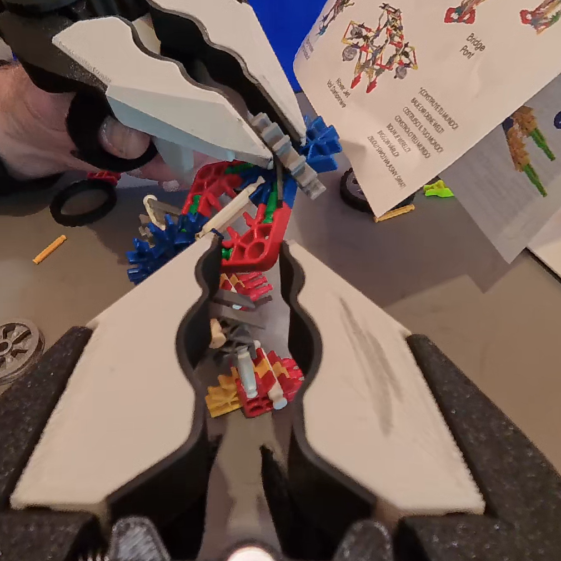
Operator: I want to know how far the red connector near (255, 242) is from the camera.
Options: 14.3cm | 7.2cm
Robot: 14.3cm
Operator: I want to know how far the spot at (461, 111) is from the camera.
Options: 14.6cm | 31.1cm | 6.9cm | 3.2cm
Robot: 14.6cm
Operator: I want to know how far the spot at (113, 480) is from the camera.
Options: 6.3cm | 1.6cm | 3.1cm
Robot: 6.3cm
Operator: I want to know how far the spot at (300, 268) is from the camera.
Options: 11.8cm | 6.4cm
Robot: 11.8cm
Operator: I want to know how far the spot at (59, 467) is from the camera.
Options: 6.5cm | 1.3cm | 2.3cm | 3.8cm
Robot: 6.5cm
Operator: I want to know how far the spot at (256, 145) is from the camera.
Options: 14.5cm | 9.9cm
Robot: 14.5cm
